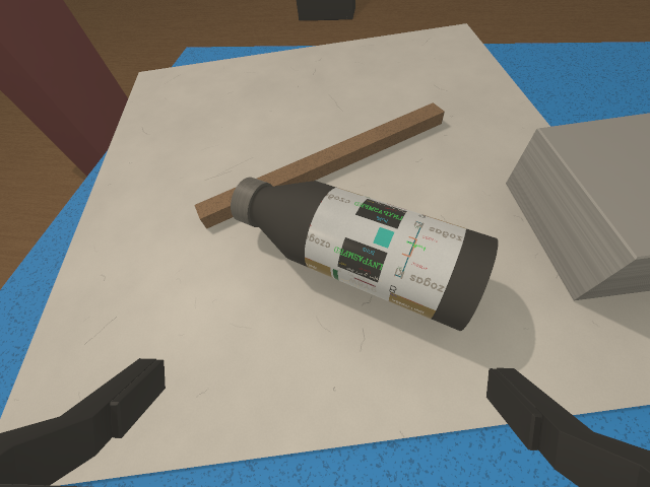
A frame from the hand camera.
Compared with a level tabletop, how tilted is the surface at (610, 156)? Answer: Around 0 deg.
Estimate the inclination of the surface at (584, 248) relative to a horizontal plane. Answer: Around 90 deg.
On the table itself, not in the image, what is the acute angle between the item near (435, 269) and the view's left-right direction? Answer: Around 27 deg.
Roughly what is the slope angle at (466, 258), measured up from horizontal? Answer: Around 9 deg.
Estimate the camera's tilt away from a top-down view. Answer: Around 33 deg.
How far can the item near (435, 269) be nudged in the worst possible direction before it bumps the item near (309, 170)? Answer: Around 0.3 inches.
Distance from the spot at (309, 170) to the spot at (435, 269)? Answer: Around 5.1 inches.
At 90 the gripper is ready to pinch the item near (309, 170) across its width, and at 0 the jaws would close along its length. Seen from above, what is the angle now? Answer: Around 29 deg.
